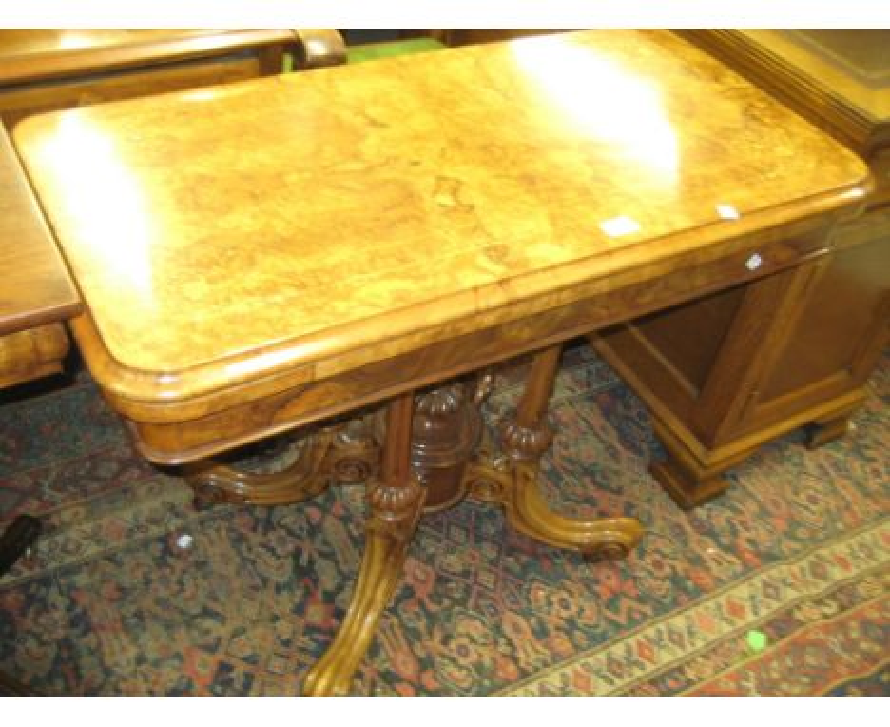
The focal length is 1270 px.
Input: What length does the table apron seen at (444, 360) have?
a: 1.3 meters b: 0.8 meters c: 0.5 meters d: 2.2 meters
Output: b
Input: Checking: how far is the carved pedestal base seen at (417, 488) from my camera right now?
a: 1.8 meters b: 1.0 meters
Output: a
